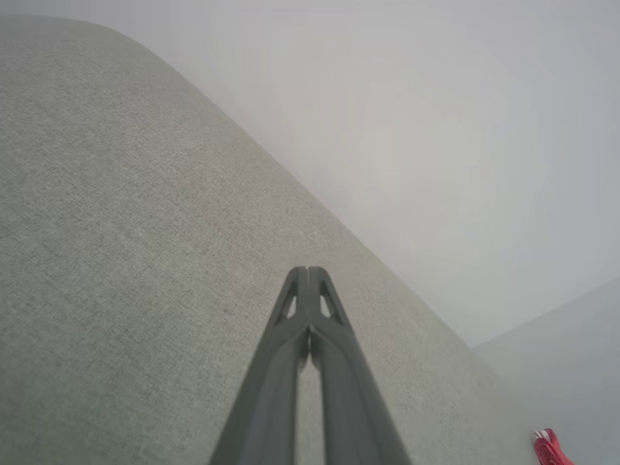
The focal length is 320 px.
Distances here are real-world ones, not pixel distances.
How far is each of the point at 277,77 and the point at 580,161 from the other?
0.591 metres

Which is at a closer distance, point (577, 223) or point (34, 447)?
point (34, 447)

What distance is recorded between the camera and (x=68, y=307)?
0.533 feet

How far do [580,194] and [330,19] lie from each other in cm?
58.7

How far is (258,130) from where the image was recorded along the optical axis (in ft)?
2.045

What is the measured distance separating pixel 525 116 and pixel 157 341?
65.4cm

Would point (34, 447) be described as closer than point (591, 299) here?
Yes

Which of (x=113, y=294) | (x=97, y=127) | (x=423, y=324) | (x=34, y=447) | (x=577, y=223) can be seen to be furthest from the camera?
(x=577, y=223)

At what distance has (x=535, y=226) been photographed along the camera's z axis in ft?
2.150

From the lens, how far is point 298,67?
554 millimetres

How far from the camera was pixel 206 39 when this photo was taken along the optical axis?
0.549 meters

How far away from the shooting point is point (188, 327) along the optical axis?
200 mm

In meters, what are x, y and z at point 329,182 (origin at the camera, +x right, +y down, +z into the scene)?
(0.043, -0.108, 0.665)

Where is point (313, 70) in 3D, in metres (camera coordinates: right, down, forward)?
(0.007, -0.292, 0.555)

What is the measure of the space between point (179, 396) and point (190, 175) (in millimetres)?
189

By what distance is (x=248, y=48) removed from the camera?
549 mm

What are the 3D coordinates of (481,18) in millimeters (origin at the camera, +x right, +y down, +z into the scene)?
(272, -340, 474)

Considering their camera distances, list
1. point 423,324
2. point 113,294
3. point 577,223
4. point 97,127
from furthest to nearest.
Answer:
1. point 577,223
2. point 423,324
3. point 97,127
4. point 113,294

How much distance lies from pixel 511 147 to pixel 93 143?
0.649 m

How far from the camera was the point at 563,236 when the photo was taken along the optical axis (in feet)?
2.158

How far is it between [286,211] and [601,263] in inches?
29.63

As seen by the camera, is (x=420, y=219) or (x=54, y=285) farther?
(x=420, y=219)

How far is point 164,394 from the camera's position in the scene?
0.170 metres
